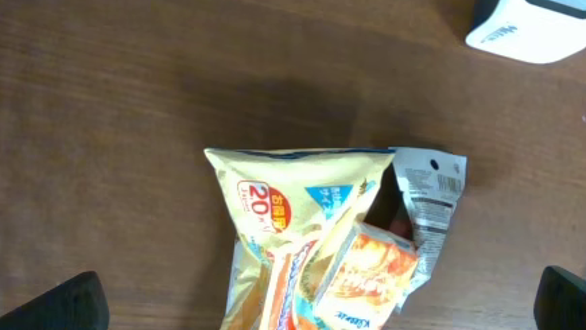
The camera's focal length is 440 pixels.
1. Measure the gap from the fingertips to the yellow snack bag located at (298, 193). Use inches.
About 7.5 inches from the yellow snack bag located at (298, 193).
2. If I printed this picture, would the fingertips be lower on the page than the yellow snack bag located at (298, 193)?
Yes.
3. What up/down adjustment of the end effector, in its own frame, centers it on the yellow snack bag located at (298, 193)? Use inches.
The up/down move of the end effector in its own frame that lines it up with the yellow snack bag located at (298, 193) is 3.3 inches down.
